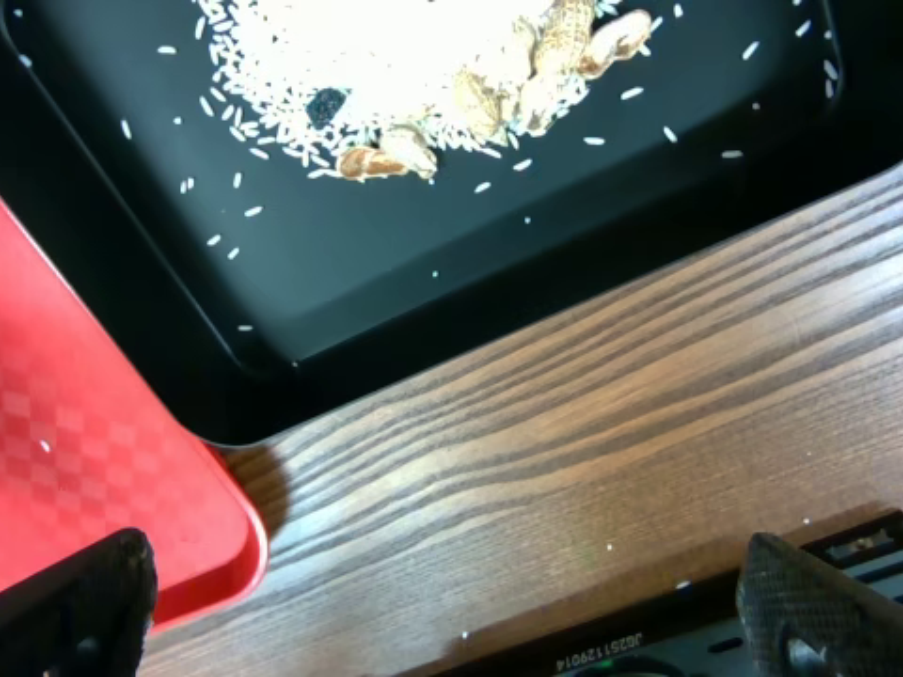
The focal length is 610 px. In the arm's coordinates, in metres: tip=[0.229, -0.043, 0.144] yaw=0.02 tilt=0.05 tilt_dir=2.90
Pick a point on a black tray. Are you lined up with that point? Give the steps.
Black tray: at (396, 269)
Going straight down, the gripper lands at: (467, 268)
Offset right in the picture ≈ -0.028 m
Offset up in the picture ≈ -0.001 m
Picture right, in the arm's axes = (cos(yaw), sin(yaw)) = (cos(0.02), sin(0.02)) = (1.000, 0.020)
Picture up, in the arm's axes = (-sin(yaw), cos(yaw)) = (-0.020, 1.000)
Move = offset right · picture right + offset up · picture up = -0.028 · (1.000, 0.020) + (-0.001) · (-0.020, 1.000) = (-0.028, -0.002) m
Target = tip + move = (0.229, -0.043) + (-0.028, -0.002) = (0.201, -0.045) m
Distance to move = √((-0.028)² + (-0.002)²) = 0.028 m
Lined up (within 0.02 m)? 0.028 ≥ 0.02, so no
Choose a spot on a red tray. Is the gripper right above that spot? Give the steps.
Red tray: at (23, 452)
Going straight down, the gripper lands at: (467, 268)
Offset right in the picture ≈ -0.210 m
Offset up in the picture ≈ -0.097 m
Picture right, in the arm's axes = (cos(yaw), sin(yaw)) = (cos(0.02), sin(0.02)) = (1.000, 0.020)
Picture up, in the arm's axes = (-sin(yaw), cos(yaw)) = (-0.020, 1.000)
Move = offset right · picture right + offset up · picture up = -0.210 · (1.000, 0.020) + (-0.097) · (-0.020, 1.000) = (-0.208, -0.101) m
Target = tip + move = (0.229, -0.043) + (-0.208, -0.101) = (0.021, -0.144) m
Distance to move = √((-0.208)² + (-0.101)²) = 0.231 m
Lined up (within 0.02 m)? 0.231 ≥ 0.02, so no
